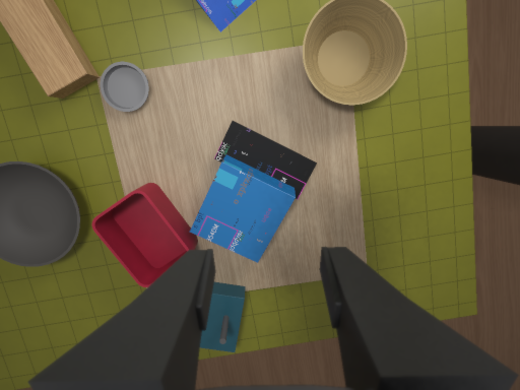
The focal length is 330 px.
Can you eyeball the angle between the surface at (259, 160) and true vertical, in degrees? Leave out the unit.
90

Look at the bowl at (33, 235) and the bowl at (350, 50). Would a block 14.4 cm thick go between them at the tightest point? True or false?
true

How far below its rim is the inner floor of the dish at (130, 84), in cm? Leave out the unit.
0.8

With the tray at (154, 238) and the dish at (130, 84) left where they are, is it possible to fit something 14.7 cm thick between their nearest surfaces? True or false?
false

